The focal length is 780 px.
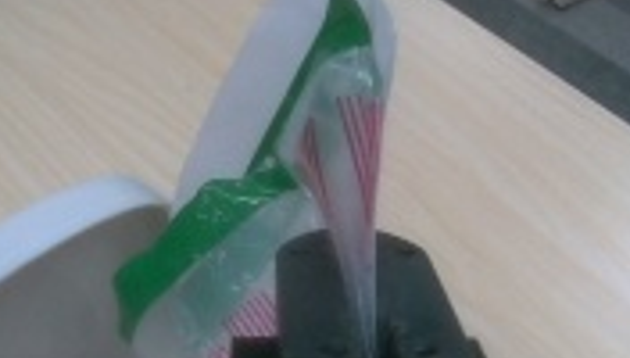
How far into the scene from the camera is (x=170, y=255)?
0.479ft

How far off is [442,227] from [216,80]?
6.18 inches

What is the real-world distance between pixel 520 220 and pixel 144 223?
0.982 feet

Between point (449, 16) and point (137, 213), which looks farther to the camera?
point (449, 16)

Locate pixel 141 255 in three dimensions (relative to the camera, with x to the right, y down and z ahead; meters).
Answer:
(-0.034, 0.015, 0.152)

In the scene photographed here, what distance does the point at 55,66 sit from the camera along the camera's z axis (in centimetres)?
44.5

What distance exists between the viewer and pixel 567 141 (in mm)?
461

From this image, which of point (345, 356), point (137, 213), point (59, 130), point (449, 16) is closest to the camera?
point (345, 356)

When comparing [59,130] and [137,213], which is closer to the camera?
[137,213]

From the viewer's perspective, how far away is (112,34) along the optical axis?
0.472 m

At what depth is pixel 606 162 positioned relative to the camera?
45.2cm

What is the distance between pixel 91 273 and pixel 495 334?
24.8 centimetres

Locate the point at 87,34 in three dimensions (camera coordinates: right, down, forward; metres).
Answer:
(-0.137, -0.087, 0.469)

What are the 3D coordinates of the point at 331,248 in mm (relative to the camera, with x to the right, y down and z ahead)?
(2, 10, 109)

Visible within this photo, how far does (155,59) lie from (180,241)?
33.5cm

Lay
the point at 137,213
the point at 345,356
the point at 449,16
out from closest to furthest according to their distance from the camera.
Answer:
1. the point at 345,356
2. the point at 137,213
3. the point at 449,16

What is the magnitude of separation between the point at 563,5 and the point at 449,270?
1637 mm

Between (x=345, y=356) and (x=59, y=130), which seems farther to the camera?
(x=59, y=130)

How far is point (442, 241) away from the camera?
1.281ft

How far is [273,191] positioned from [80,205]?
3.7 centimetres

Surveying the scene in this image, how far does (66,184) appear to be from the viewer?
15.00 inches

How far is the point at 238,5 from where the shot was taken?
20.16 inches

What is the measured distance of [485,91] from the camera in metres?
0.484
